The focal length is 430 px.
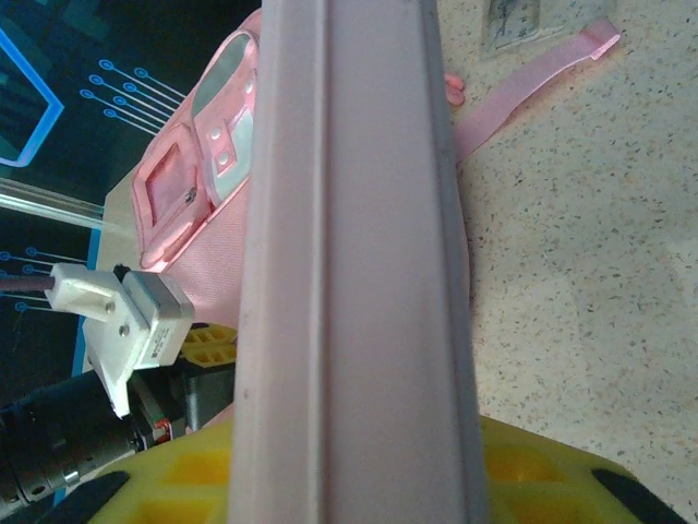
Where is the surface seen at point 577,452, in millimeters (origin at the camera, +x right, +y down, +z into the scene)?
(36, 30, 68)

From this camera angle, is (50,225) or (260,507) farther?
(50,225)

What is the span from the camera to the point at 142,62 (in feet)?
1.887

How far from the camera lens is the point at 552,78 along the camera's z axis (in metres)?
0.271

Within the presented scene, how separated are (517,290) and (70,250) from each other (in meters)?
0.917

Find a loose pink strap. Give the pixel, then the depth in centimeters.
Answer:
[534,82], 27.8 centimeters

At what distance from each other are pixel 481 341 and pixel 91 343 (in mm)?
231

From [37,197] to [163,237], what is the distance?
0.604m

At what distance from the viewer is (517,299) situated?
256mm

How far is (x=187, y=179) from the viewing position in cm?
41.9

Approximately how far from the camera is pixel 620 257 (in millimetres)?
224

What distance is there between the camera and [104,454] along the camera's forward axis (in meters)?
0.244

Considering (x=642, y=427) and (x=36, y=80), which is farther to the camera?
(x=36, y=80)

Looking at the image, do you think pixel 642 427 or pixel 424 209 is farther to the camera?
pixel 642 427

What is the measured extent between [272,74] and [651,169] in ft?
0.772

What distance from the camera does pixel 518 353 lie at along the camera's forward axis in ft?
0.818

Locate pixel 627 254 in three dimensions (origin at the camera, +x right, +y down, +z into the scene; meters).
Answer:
(0.145, -0.006, 0.222)

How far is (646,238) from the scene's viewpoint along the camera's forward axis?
21.8 centimetres
